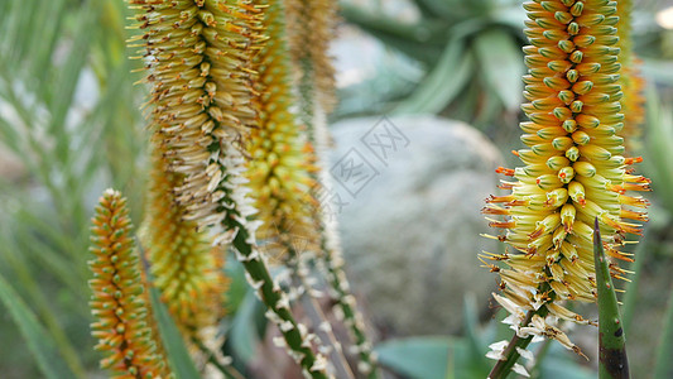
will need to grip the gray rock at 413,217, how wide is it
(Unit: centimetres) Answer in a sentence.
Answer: Width-wise, the gray rock at 413,217 comes in at 45 cm.
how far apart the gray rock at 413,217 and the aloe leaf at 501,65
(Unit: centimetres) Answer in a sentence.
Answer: The segment joining the gray rock at 413,217 and the aloe leaf at 501,65 has a length of 77 cm.
